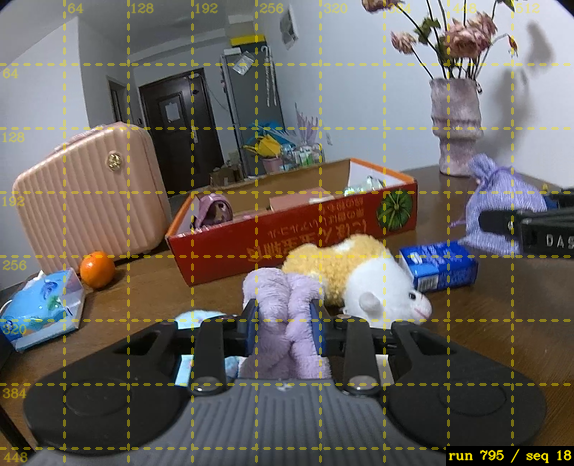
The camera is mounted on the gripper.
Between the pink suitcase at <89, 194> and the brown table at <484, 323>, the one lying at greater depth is the pink suitcase.
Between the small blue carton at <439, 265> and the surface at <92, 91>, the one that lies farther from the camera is the surface at <92, 91>.
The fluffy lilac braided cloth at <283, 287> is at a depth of sixteen centimetres.
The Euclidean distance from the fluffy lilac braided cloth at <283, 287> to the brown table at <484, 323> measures eighteen centimetres.
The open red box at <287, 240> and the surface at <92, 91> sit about three hundred three centimetres from each other.
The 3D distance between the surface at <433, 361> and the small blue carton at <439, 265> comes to nineteen centimetres.
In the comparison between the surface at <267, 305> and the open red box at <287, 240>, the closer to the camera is the surface at <267, 305>.
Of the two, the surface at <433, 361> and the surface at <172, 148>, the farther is the surface at <172, 148>.
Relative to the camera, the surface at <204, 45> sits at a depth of three hundred fifty-three centimetres.
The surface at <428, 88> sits seventy-eight centimetres from the camera.
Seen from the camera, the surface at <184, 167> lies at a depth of four hundred thirty-six centimetres.
